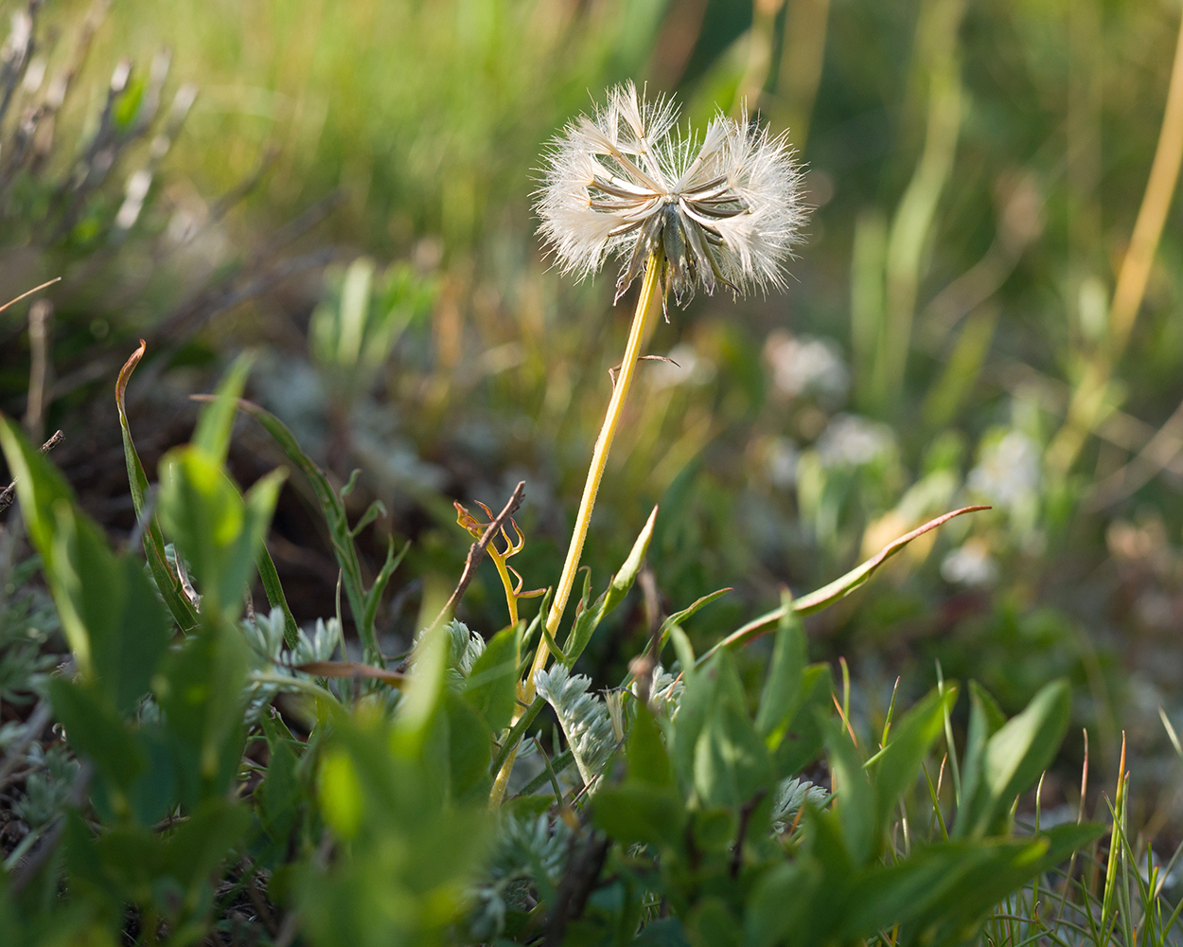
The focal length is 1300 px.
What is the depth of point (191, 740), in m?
0.168
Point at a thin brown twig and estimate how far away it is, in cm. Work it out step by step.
Pixel: (481, 550)
Edges: (430, 631), (524, 481)
Size in the image = sqrt((524 - 430)**2 + (631 - 481)**2) = 177 px
Real size ~ 2.8 cm
Depth = focal length * real size / size in the image = 1300 * 2.8 / 177 = 20.6 cm
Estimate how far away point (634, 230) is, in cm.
20.3
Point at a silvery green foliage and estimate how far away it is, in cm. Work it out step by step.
Pixel: (578, 719)
Edges: (554, 667), (602, 771)
Size in the image = sqrt((602 - 554)**2 + (771 - 667)**2) = 115 px
Real size ~ 1.8 cm
Depth = focal length * real size / size in the image = 1300 * 1.8 / 115 = 20.3 cm
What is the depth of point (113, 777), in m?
0.165
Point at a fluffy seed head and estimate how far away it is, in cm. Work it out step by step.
Pixel: (671, 199)
Edges: (543, 178), (803, 221)
Size in the image = sqrt((803 - 543)**2 + (221 - 178)**2) = 264 px
Real size ~ 4.1 cm
Depth = focal length * real size / size in the image = 1300 * 4.1 / 264 = 20.2 cm
